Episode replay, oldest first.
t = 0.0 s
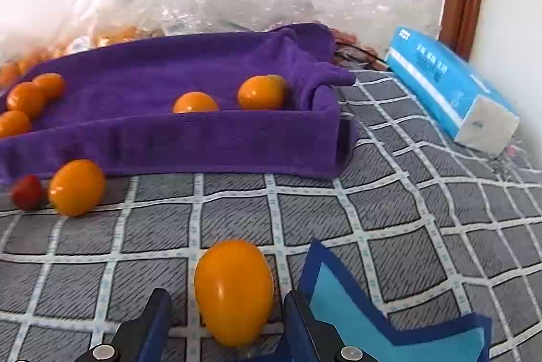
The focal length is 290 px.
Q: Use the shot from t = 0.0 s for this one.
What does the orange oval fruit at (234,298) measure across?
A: roughly 1.2 inches
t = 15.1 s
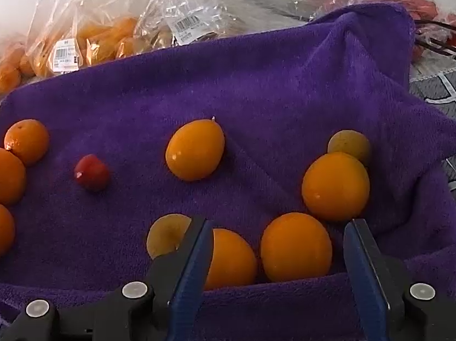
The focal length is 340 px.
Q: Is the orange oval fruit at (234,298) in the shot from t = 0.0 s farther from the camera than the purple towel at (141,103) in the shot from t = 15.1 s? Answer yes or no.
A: no
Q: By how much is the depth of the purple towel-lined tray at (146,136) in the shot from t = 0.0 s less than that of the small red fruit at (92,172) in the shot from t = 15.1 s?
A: 1.0 inches
